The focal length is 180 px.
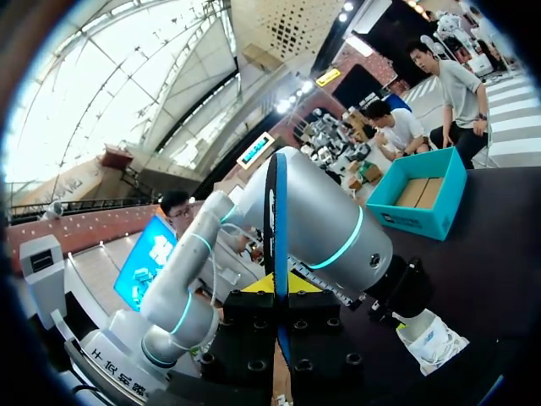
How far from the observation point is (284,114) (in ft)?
20.516

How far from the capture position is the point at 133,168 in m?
4.123

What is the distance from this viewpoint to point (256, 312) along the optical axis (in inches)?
2.83

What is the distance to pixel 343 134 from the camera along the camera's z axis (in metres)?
4.005

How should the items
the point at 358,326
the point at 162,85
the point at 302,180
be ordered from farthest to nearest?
the point at 162,85 > the point at 358,326 > the point at 302,180

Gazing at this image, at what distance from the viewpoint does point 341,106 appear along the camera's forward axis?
539.3cm

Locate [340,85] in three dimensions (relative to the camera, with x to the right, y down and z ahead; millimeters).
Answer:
(2017, -4261, 4903)

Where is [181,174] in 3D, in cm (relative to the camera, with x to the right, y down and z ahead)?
(-404.1, -133.9, 622.2)

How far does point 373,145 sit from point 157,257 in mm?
4959

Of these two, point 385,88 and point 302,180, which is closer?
point 302,180

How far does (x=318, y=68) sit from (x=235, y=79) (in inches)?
119.72

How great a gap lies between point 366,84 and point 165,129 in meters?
7.032

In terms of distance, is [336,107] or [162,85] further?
[336,107]

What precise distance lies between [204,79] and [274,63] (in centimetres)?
249.7

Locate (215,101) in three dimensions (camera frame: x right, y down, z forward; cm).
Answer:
(-241.9, -385.2, 524.4)

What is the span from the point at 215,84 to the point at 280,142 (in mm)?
3443

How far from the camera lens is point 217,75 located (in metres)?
4.456

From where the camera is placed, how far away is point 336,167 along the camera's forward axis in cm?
450.7

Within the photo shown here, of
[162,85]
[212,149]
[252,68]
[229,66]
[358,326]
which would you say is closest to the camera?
[358,326]

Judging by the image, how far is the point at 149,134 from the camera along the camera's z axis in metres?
4.090

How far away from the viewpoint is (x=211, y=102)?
5.178 meters

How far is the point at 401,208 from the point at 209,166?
761.4cm

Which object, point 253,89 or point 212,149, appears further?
point 212,149
